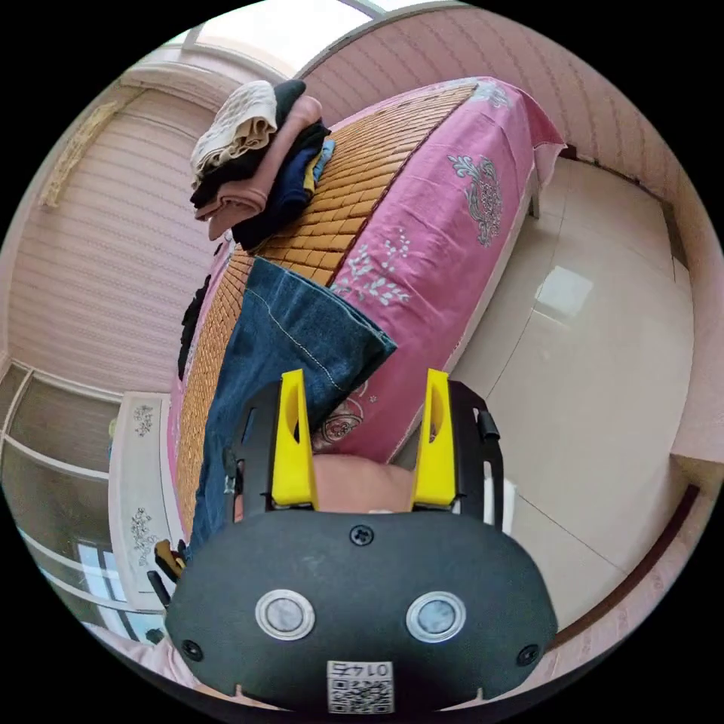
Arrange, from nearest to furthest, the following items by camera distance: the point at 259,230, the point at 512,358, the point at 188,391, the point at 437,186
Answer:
the point at 437,186 → the point at 259,230 → the point at 512,358 → the point at 188,391

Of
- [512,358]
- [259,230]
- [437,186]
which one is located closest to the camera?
[437,186]

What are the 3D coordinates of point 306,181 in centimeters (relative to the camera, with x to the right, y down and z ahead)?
(-9.7, -31.6, 26.6)

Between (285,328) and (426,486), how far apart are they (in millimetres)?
193

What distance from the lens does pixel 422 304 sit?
0.646 ft

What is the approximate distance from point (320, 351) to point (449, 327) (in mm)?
168

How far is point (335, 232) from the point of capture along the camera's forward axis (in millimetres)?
214

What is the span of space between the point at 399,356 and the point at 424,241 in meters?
0.12

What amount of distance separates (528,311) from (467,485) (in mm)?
624

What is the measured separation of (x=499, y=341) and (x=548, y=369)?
6.19 inches

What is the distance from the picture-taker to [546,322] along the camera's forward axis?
43.7 cm

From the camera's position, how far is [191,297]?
135.7cm

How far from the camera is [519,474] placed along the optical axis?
16.10 inches

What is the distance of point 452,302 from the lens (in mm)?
231

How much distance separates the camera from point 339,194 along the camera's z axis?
236 mm

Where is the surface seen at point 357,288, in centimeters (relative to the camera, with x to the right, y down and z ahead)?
(-0.6, -7.5, 18.7)

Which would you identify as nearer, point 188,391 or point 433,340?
point 433,340

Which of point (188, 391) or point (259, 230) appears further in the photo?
point (188, 391)

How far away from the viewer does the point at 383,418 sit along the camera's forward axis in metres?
0.24

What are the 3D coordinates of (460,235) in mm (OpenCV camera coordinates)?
(102, -140, 184)

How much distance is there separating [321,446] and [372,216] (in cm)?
24.6

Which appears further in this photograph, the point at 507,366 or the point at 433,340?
the point at 507,366

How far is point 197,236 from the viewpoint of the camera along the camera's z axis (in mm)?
1140
